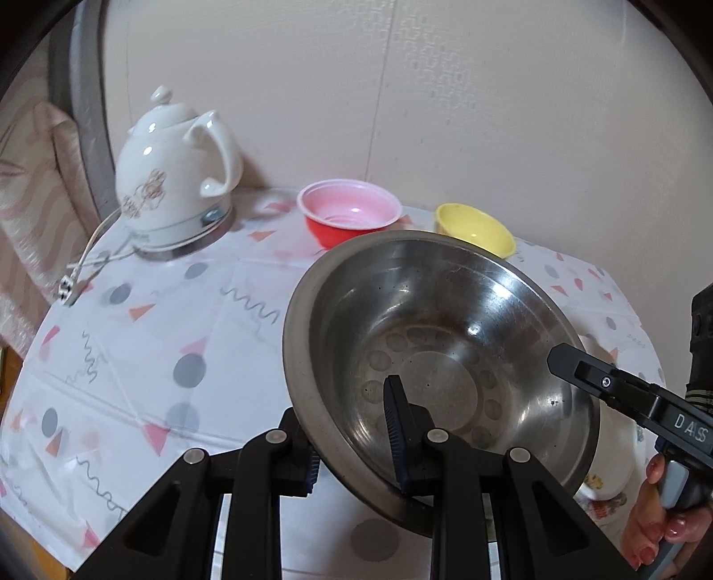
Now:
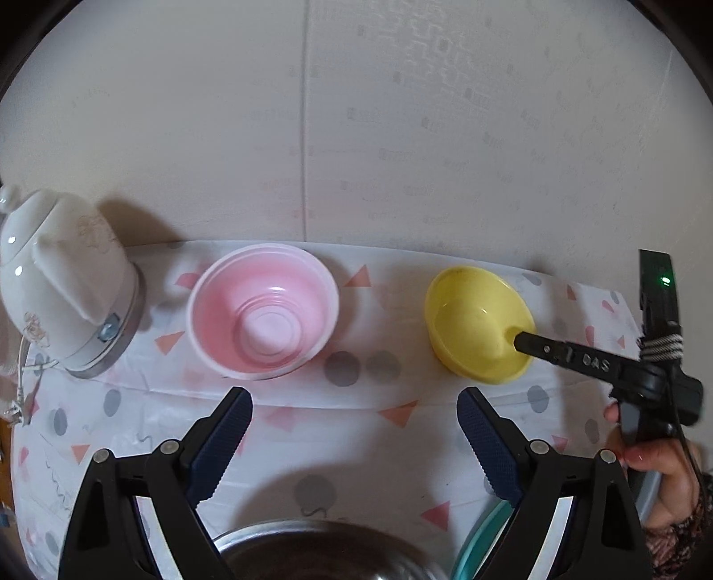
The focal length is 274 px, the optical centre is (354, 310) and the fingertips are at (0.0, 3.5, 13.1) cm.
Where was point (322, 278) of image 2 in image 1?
[390, 200]
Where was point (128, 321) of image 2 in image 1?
[222, 223]
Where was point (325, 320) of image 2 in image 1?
[389, 219]
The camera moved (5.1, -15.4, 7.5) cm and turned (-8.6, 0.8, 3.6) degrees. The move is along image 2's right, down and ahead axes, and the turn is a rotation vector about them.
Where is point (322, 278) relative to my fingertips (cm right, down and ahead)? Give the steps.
Same point in image 1: (390, 200)
Lens distortion: too large to triangulate
Depth by eye ≈ 20.5 cm
Right of the camera = (x − centre x) × depth / focal length = (322 − 354) × 20.5 / 274 = -2.4 cm
Down from the camera = (y − centre y) × depth / focal length = (278 − 310) × 20.5 / 274 = -2.4 cm
From the fingertips = (right, down, depth) − fingertips = (-2.4, -2.4, 20.5) − (0.0, 3.5, 13.1) = (-2.4, -5.9, 7.4) cm
Between the fingers? no
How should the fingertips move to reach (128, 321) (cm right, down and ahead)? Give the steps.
Same point in image 1: (222, 223)
Lens distortion: too large to triangulate
Depth by eye ≈ 20.1 cm
Right of the camera ≈ -22.3 cm
Down from the camera ≈ 1.0 cm
From the fingertips = (right, down, depth) − fingertips = (-22.3, 1.0, 20.1) − (0.0, 3.5, 13.1) = (-22.3, -2.5, 7.0) cm
Between the fingers? no
